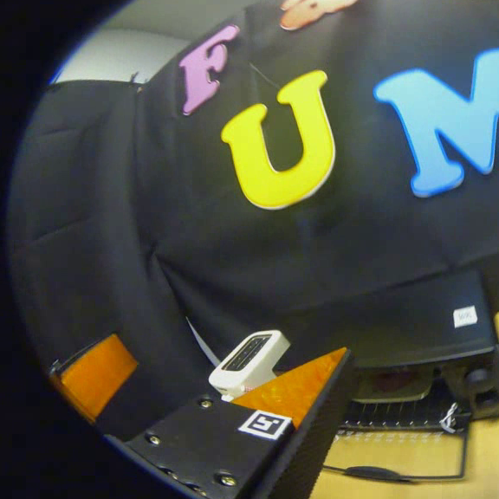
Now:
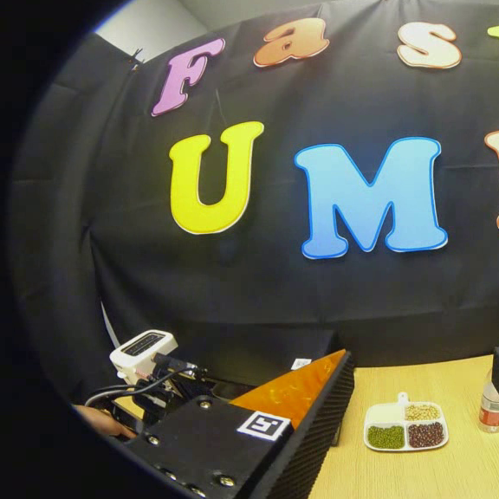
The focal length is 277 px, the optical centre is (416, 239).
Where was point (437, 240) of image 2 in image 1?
out of view
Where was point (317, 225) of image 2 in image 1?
[422, 156]
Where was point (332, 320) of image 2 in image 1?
[464, 263]
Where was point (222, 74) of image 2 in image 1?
[249, 50]
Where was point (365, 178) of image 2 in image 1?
[460, 95]
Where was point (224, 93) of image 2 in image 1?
[261, 63]
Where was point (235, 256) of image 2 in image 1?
[334, 217]
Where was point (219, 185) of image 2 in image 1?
[294, 146]
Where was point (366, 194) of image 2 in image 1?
[467, 111]
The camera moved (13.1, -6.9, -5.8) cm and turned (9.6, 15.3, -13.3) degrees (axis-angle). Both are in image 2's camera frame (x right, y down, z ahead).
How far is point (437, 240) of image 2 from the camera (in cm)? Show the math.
Match in image 1: out of view, so can't triangulate
Estimated depth ≈ 62.9 cm
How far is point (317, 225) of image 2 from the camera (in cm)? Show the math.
Match in image 1: (422, 156)
Lens distortion: too large to triangulate
Estimated depth ≈ 60.5 cm
